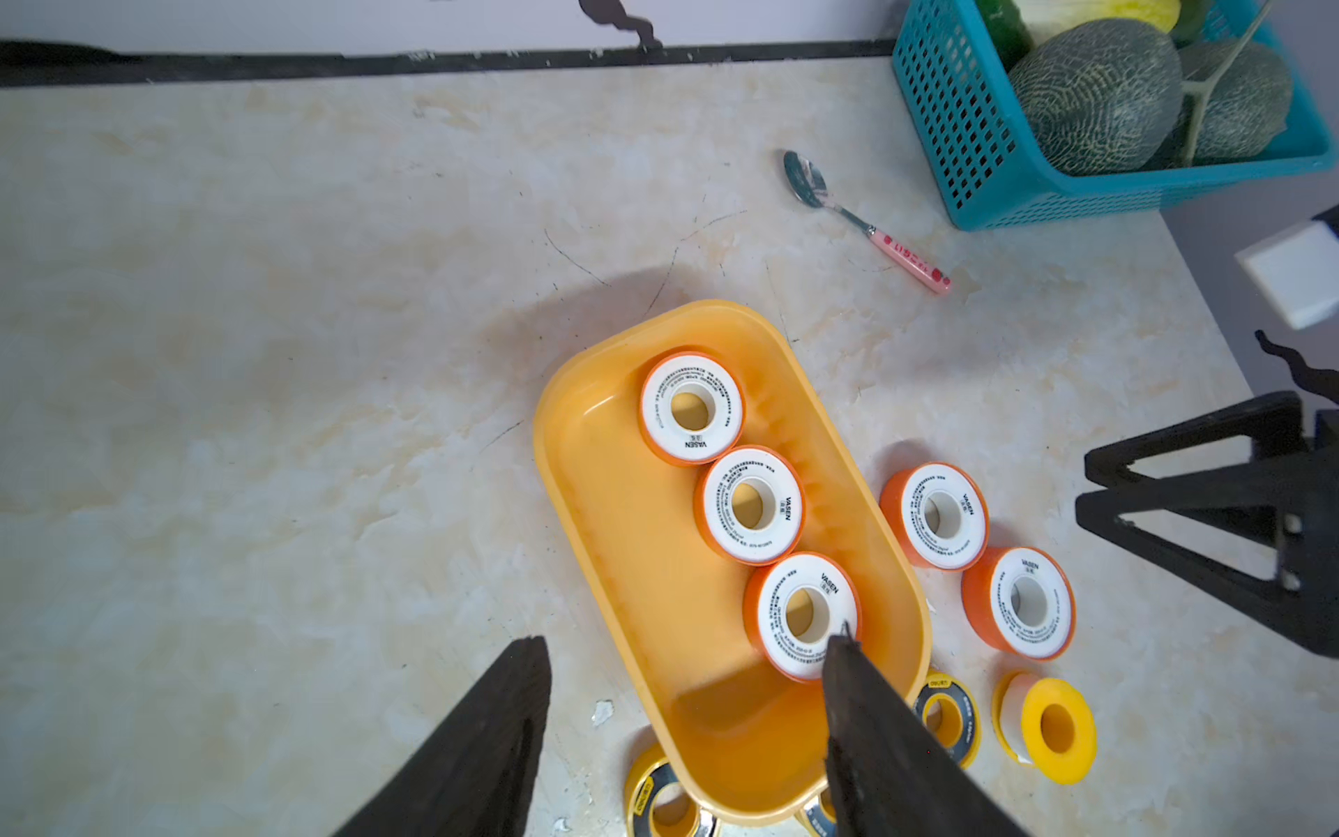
Q: which one closer to camera, the orange sealing tape roll at pixel (690,408) or the spoon?
A: the orange sealing tape roll
Q: How wide is the orange sealing tape roll at pixel (690,408), for grasping purposes in centimetres?
A: roughly 7.0 centimetres
